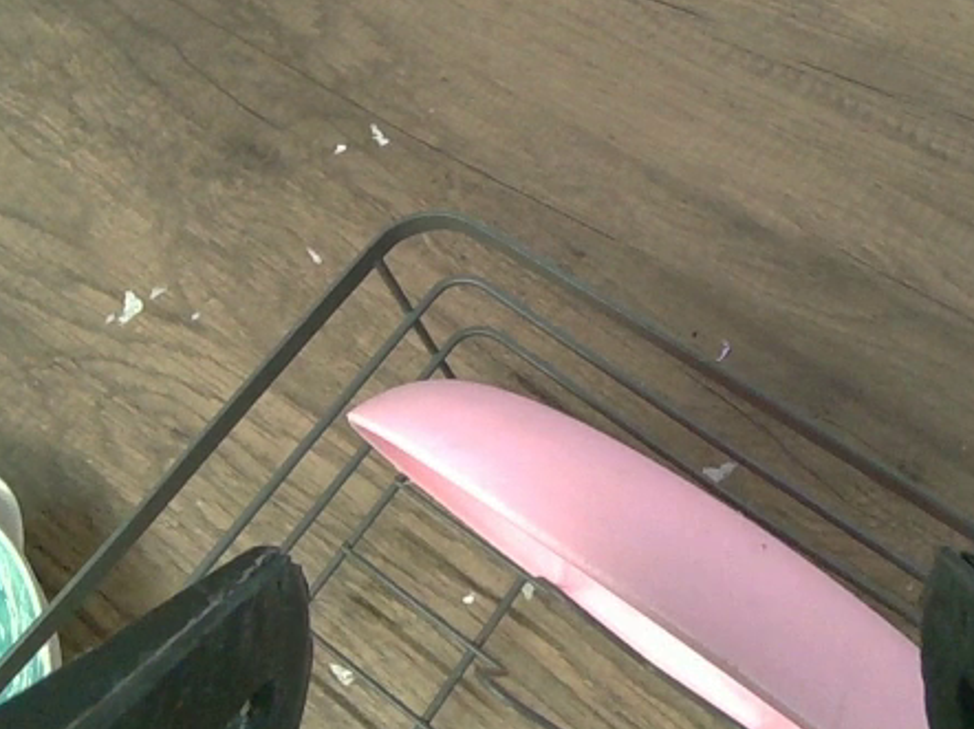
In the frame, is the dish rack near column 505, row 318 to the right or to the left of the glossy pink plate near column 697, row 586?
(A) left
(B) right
A
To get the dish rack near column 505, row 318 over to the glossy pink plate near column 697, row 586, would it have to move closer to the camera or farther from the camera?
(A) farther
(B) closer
B
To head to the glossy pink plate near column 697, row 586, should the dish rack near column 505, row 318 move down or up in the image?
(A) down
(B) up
A
